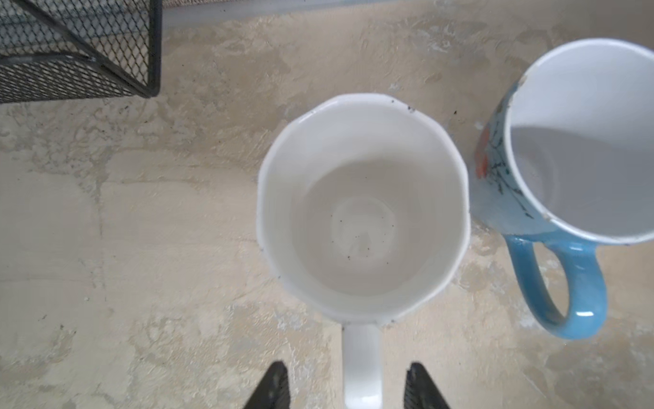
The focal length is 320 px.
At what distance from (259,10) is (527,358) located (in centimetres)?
32.3

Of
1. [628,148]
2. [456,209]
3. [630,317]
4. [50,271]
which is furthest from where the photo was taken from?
[50,271]

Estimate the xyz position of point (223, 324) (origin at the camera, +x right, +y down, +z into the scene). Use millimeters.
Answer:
(-73, 79, 235)

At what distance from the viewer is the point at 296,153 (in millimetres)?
139

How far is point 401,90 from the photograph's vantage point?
246 millimetres

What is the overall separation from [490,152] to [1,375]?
355mm

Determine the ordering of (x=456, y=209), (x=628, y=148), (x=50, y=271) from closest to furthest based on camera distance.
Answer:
(x=456, y=209), (x=628, y=148), (x=50, y=271)

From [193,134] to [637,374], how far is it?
1.148 ft

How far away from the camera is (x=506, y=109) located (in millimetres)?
127

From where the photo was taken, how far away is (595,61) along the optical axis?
131mm

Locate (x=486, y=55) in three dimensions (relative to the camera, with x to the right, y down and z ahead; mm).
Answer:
(125, -110, 241)

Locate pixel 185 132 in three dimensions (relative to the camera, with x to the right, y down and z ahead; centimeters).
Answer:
(-11.2, -5.4, 26.4)

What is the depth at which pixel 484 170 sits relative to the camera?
0.15 metres

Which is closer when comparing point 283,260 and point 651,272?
point 283,260

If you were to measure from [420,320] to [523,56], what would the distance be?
203 millimetres

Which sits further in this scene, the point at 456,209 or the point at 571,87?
the point at 571,87

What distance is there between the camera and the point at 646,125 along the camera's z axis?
0.13 metres

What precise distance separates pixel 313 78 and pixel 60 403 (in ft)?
0.94

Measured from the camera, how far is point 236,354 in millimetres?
230

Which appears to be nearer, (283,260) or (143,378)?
(283,260)

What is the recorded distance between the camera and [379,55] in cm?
25.3

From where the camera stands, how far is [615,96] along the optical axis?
0.451 feet

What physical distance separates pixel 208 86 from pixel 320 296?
0.21 m
